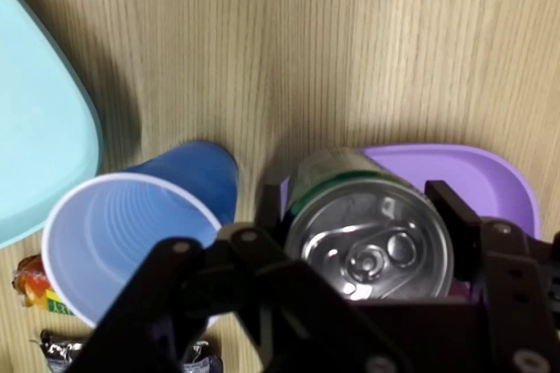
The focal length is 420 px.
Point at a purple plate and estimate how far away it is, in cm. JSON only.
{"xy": [463, 173], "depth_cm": 29.2}
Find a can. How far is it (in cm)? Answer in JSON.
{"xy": [370, 240], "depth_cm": 14.4}
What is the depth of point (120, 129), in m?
0.302
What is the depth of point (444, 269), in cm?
14.0
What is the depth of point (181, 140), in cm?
30.2
